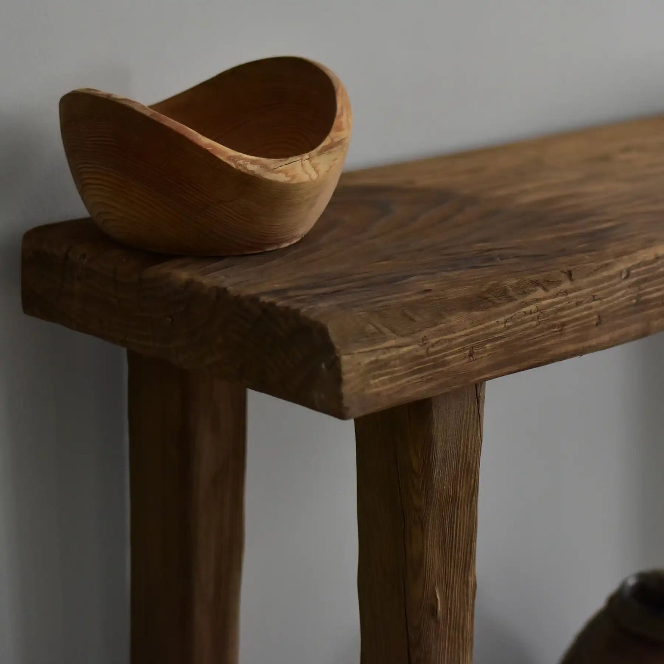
Input: what depth is the spot at pixel (x=116, y=445) at
(Unit: m)
Output: 1.7
Input: How far into the scene is the spot at pixel (x=586, y=290), counting from the camera, in m?
Output: 1.3
Input: Can you estimate how far the spot at pixel (x=662, y=249) is from the wooden bowl seen at (x=211, y=159), in m?
Output: 0.4
Input: Tell me the distance between the spot at pixel (x=116, y=445) and the spot at pixel (x=586, y=290). (Unit: m)
Output: 0.6
Input: Please tell me the depth of the spot at pixel (x=662, y=249) as seen from the camera. (Unit: m)
Output: 1.4
Input: Report the depth value at the wooden bowl seen at (x=211, y=159). (Unit: m)
Output: 1.3
